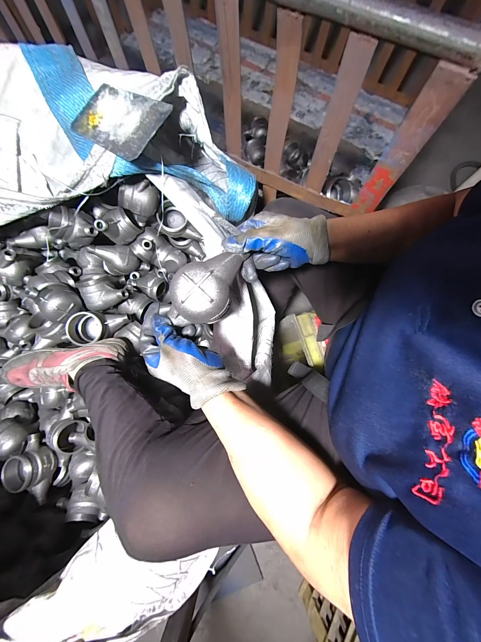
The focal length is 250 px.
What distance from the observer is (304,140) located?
3.342 ft

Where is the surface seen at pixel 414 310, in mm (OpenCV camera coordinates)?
(150, -9, 212)

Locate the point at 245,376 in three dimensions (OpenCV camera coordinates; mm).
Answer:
(8, 95, 422)

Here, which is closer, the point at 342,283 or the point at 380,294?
the point at 380,294

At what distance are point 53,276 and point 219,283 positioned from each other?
0.514m

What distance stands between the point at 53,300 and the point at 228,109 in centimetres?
55.4

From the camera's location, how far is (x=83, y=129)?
474 mm

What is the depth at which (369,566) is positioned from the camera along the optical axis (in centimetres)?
16.0

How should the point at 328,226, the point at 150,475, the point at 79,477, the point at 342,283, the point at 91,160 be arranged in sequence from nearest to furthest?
1. the point at 150,475
2. the point at 328,226
3. the point at 342,283
4. the point at 91,160
5. the point at 79,477

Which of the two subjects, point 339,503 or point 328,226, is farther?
point 328,226

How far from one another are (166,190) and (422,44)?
420 mm

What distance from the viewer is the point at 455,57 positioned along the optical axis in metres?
0.290

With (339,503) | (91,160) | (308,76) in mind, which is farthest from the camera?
(308,76)

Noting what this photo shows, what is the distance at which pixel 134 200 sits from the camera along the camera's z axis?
1.842ft

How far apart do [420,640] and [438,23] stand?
540mm

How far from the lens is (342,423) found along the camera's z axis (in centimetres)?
22.6

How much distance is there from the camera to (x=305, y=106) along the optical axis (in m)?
1.097

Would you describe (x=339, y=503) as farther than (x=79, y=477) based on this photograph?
No

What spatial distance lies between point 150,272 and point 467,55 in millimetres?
726

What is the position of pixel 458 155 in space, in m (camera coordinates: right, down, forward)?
(1.327, -1.011, 1.500)

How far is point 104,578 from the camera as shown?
325 mm

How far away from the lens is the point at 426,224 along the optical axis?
11.90 inches

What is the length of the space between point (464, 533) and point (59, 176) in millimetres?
737
